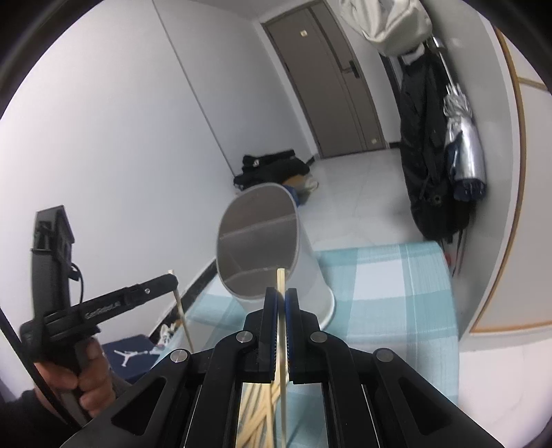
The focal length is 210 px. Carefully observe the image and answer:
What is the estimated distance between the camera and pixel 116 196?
775mm

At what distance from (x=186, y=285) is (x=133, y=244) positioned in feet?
1.29

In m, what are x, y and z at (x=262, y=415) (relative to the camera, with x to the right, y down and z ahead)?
(-0.022, 0.196, 0.175)

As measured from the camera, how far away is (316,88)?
6.421 ft

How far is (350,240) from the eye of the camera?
1.06m

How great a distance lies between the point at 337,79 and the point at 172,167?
1959 mm

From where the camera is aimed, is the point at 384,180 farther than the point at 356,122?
No

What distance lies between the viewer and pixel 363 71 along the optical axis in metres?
1.59

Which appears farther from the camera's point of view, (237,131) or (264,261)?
(237,131)

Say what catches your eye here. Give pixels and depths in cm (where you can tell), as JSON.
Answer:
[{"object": "wall", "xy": [499, 149]}, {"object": "cloth", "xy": [428, 248], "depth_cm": 28.2}, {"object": "blue box", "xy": [127, 355], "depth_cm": 63.8}]

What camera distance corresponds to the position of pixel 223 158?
1.35 metres

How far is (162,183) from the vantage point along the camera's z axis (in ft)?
3.25

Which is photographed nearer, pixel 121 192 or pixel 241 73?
pixel 121 192

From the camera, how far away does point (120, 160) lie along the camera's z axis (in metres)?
0.77

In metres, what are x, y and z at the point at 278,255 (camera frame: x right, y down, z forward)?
(-0.004, 0.020, 0.251)

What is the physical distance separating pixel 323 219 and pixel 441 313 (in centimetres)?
116.2

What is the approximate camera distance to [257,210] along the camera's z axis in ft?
0.87

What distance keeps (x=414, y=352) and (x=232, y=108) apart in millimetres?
1771
